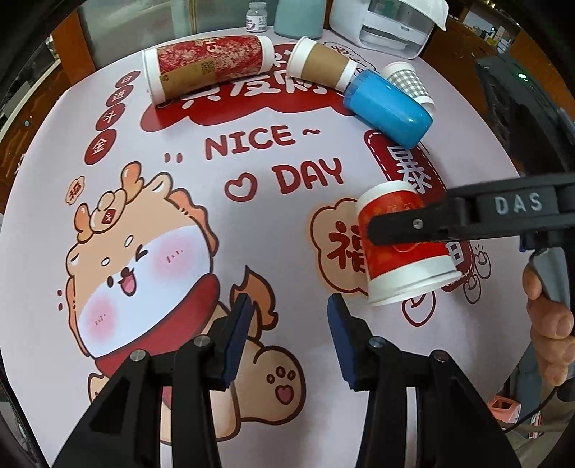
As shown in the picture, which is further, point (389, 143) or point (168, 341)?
point (389, 143)

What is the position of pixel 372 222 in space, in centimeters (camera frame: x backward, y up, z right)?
(-12.7, 1.3, 5.3)

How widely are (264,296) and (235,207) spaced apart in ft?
0.25

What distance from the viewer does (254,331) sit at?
0.498ft

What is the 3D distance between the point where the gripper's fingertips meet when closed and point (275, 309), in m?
0.03

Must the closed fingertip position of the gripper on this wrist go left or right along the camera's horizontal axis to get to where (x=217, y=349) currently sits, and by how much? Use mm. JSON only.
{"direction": "left", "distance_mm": 26}

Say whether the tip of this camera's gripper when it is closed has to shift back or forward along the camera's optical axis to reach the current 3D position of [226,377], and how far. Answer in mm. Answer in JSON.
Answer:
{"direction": "back", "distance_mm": 63}

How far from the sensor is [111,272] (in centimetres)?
14.9

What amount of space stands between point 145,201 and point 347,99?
0.25 metres

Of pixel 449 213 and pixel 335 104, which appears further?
pixel 335 104

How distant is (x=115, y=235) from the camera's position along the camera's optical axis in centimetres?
16.0

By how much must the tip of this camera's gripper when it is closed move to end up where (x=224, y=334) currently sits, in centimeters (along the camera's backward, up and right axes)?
(4.6, -0.3, -2.6)

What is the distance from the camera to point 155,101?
19.2 cm

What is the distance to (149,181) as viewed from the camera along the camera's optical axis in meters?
0.18

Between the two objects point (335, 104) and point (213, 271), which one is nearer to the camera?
point (213, 271)

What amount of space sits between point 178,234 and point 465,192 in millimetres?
191

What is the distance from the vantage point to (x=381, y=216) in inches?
4.79

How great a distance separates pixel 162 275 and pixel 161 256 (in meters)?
0.02

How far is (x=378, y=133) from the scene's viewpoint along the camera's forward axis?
0.24 metres

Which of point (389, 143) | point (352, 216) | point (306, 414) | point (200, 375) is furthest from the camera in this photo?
point (389, 143)

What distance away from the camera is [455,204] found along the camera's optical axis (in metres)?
0.07

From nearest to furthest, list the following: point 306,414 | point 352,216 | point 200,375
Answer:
point 200,375 < point 306,414 < point 352,216

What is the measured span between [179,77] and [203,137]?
92 millimetres

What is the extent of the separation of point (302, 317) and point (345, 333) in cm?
7.9

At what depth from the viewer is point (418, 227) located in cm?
9.7

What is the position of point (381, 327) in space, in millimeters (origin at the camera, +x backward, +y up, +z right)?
(-162, -69, 80)

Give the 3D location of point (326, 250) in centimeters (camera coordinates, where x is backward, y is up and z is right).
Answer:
(-17.9, -0.5, 3.3)
